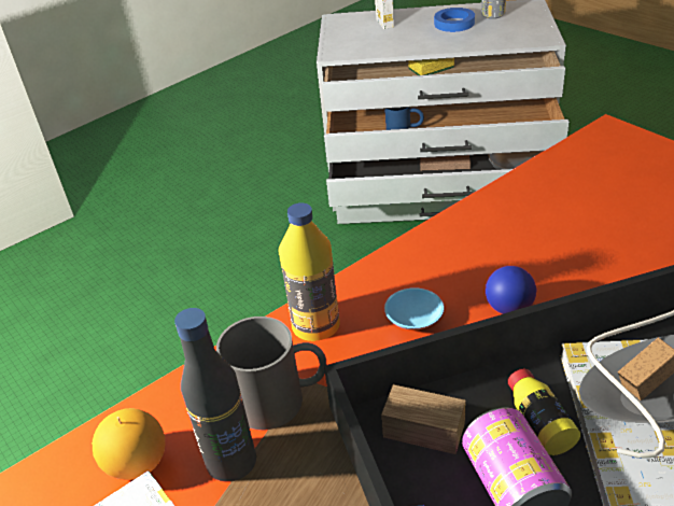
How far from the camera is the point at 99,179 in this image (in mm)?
2586

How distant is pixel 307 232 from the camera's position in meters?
0.939

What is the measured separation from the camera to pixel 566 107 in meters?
2.690

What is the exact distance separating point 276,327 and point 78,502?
0.987ft

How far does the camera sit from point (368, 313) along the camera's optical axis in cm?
106.3

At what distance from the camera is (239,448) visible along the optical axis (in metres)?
0.838

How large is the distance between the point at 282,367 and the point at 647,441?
1.348 feet

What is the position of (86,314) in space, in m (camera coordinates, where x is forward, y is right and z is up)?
(2.051, -0.676, -0.167)

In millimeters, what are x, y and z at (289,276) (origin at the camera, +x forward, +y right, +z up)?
(969, -61, -30)

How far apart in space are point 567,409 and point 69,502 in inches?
23.20

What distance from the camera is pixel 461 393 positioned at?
3.060 ft

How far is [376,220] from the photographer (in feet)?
7.343

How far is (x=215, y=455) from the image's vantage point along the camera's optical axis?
2.737ft

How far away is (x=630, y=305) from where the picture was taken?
97.9cm

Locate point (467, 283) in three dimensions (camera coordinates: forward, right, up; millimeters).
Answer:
(1094, 188, -44)

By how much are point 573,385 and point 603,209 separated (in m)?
0.392
